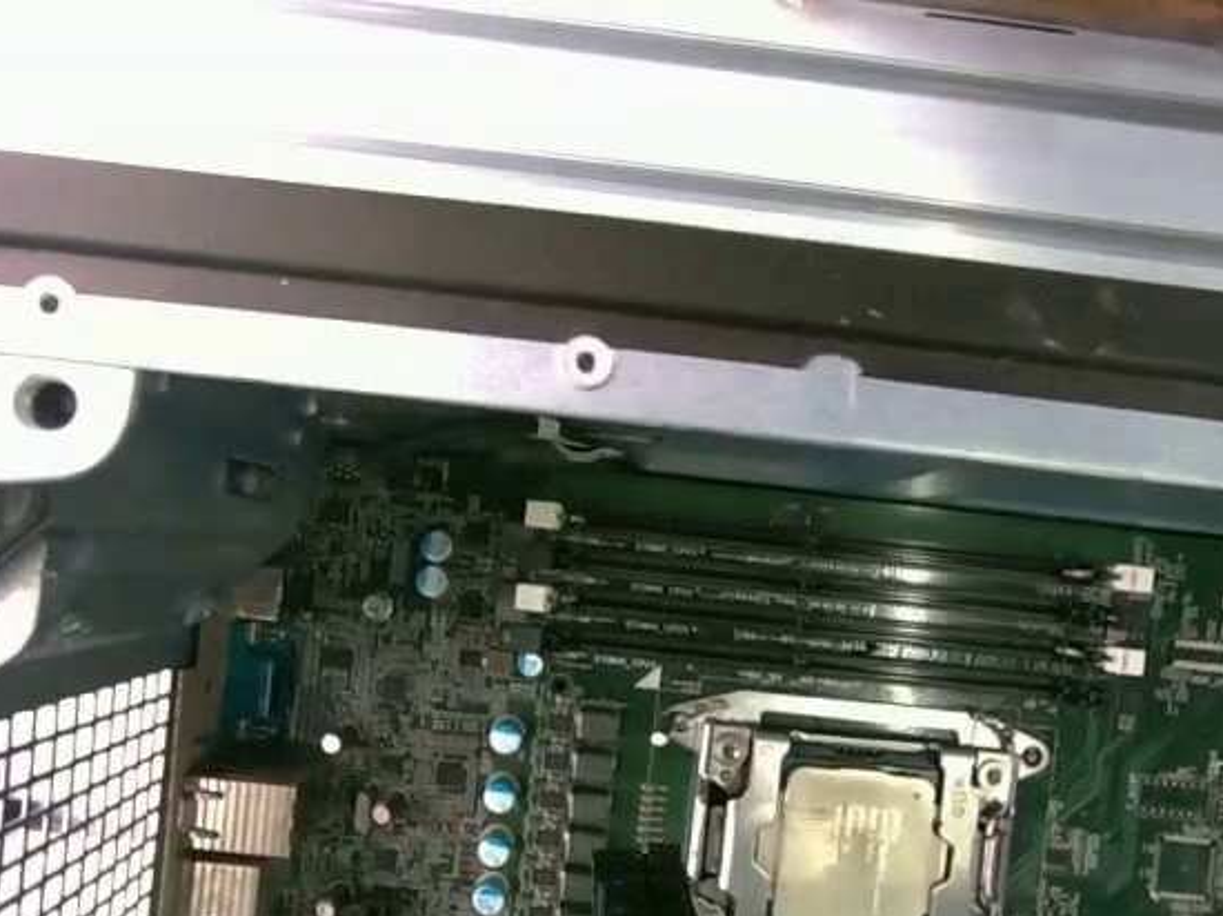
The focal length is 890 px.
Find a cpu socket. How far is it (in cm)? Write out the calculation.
Position in the image: (850, 823)
Edge pixels: (693, 824), (1007, 854)
Apparent size = sqrt((1007 - 693)^2 + (854 - 824)^2) = 315 px
Real size ≈ 8.2 cm
Depth = focal length * real size / apparent size = 890 * 8.2 / 315 = 23.2 cm
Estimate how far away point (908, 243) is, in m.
0.26
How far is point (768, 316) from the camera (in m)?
0.08
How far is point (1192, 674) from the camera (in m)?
0.23
